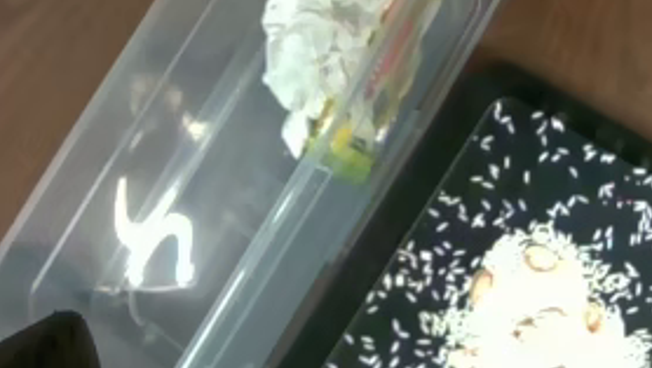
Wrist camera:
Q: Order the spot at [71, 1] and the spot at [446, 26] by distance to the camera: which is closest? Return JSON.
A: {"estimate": "spot at [446, 26]"}
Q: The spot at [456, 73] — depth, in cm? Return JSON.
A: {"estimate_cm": 45.2}
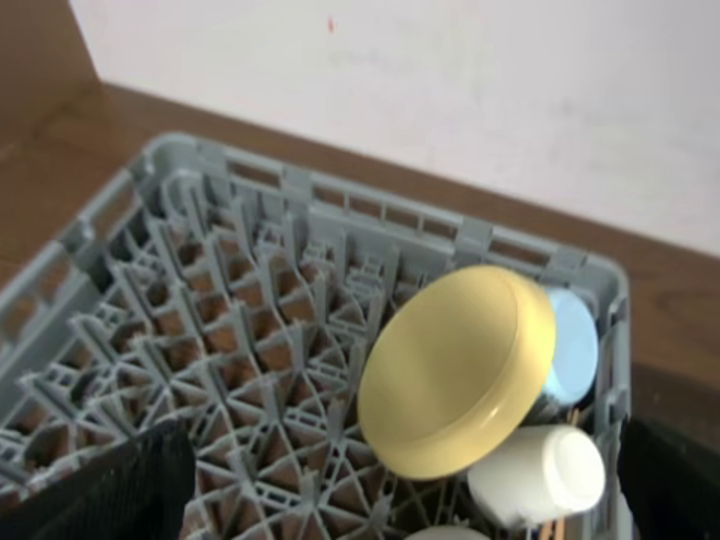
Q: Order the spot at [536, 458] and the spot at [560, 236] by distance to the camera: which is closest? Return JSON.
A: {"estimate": "spot at [536, 458]"}
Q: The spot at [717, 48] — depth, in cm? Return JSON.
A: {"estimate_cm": 43.3}
